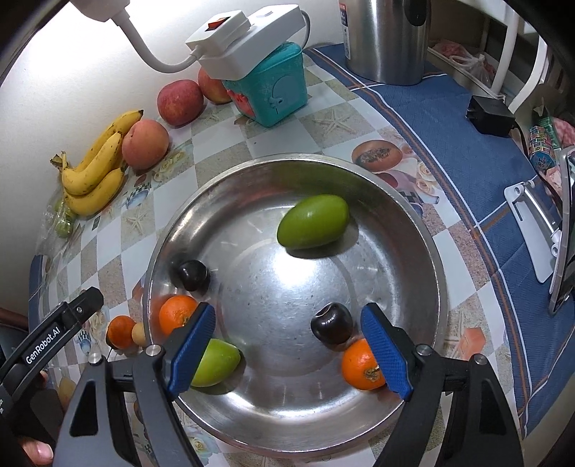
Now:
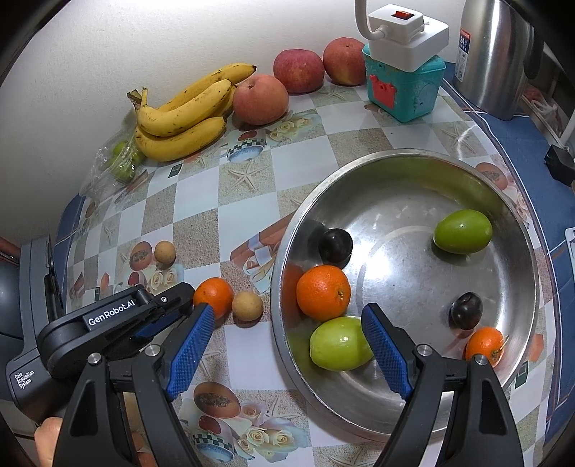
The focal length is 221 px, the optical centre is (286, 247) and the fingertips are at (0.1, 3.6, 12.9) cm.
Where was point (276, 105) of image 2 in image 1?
[151, 148]
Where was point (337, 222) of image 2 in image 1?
[196, 251]
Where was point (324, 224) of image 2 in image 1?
[181, 257]
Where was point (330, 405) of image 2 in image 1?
[204, 418]
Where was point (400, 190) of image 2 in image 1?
[254, 203]
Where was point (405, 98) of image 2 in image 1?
[258, 103]
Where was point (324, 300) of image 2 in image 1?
[172, 327]
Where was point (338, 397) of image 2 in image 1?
[212, 410]
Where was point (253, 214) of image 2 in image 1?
[142, 255]
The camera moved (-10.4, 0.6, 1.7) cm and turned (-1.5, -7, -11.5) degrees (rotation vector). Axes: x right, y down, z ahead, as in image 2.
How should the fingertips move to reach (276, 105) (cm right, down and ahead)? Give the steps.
In image 1: (151, 148)
Lens distortion: too large to triangulate
Depth by eye ≈ 22.6 cm
Right of the camera ≈ -1.2 cm
Down from the camera ≈ -17.1 cm
From the fingertips = (right, down, depth) - fingertips = (-1.2, -17.1, 22.6) - (0.1, 3.6, 12.9) = (-1.3, -20.7, 9.7) cm
Between the fingers? no
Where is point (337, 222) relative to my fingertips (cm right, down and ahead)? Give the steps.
In image 1: (196, 251)
Lens distortion: too large to triangulate
Depth by eye ≈ 18.1 cm
Right of the camera ≈ 4.4 cm
Down from the camera ≈ -2.0 cm
From the fingertips = (right, down, depth) - fingertips = (4.4, -2.0, 18.1) - (0.1, 3.6, 12.9) = (4.3, -5.6, 5.2) cm
Between the fingers? no
